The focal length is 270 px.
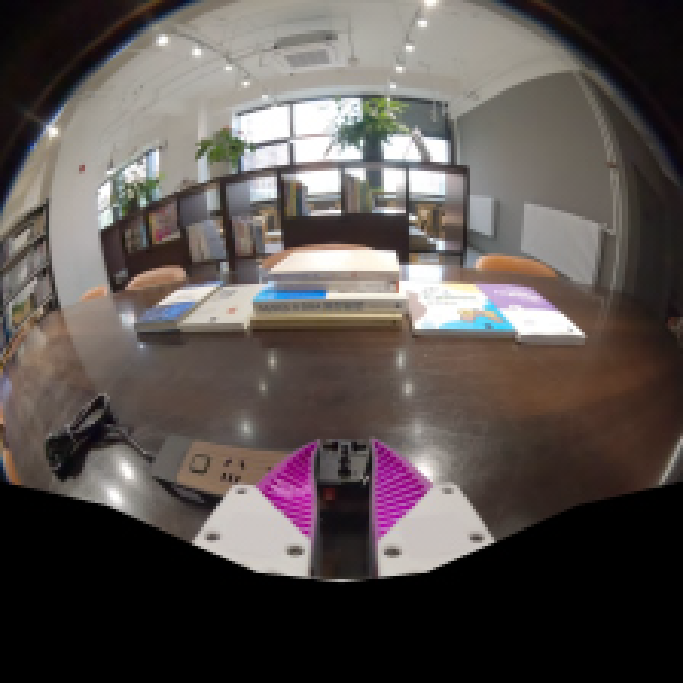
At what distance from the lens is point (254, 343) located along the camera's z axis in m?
0.434

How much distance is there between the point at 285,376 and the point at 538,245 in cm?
365.4

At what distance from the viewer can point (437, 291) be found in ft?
1.876

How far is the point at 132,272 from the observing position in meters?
1.774

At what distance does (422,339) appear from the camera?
16.50 inches

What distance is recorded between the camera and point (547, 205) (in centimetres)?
223.2

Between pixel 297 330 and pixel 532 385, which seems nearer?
pixel 532 385

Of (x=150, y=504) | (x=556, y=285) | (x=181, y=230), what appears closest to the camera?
(x=150, y=504)

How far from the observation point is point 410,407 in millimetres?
297

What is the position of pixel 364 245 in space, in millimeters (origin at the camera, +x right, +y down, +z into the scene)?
(136, -582, 1559)

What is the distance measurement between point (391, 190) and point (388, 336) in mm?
5695

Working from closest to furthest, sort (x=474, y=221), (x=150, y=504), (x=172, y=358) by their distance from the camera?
(x=150, y=504)
(x=172, y=358)
(x=474, y=221)

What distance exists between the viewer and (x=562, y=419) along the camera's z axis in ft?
0.786

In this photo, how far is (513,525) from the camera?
150 mm

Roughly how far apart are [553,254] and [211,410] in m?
3.515

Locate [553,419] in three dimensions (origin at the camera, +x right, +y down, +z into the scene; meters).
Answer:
(0.268, 0.100, 0.244)

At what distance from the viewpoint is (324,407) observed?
30.4cm

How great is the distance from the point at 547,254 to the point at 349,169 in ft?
8.743

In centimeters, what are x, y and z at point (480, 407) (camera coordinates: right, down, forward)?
(16.6, 8.0, 28.4)

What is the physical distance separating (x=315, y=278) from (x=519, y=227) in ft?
13.240

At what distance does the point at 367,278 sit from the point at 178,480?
1.337 ft

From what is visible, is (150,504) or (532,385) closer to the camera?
(150,504)
